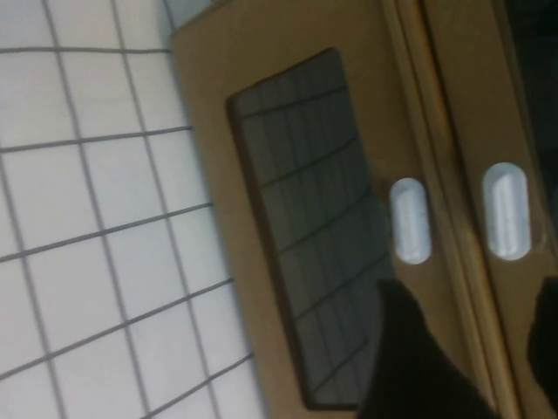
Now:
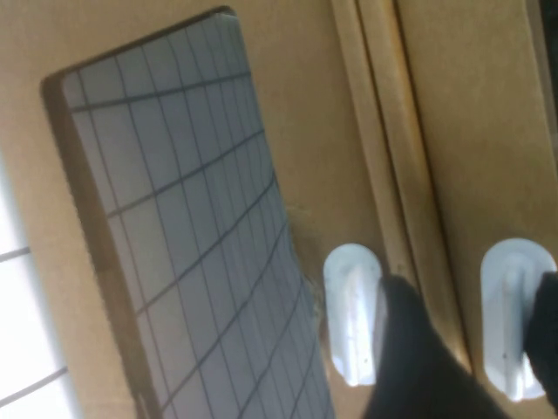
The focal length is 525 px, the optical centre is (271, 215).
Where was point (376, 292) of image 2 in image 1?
[421, 204]
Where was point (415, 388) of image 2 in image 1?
on the gripper
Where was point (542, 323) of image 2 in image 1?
on the gripper
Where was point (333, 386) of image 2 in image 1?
[399, 270]
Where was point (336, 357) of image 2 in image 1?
[399, 248]
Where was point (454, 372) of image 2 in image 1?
on the gripper
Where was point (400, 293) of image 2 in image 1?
on the gripper
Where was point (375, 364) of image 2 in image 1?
on the gripper
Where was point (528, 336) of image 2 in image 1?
on the gripper
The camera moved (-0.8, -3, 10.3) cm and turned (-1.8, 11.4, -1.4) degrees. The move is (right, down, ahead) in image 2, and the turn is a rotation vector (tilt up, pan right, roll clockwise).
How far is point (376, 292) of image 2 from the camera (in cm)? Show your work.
Same point in image 1: (421, 204)
Lens distortion: small
Corrected for the turn = (421, 204) rotated by (1.8, -11.4, 1.4) degrees = (313, 190)
Shift in y = 190 - 292 = -102 px
Pixels from centre = 190 - 215 = -25 px
Depth = (focal length · move down - pixels from centre · move ahead) / shift = (525 · (-3) - (-25) · 10.3) / (-102) = (-1575 - (-257.5)) / (-102) = -1317.5 / (-102) = 12.9 cm
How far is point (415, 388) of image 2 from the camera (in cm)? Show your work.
Same point in image 1: it moves with the camera, so can't triangulate
Estimated depth ≈ 6.5 cm
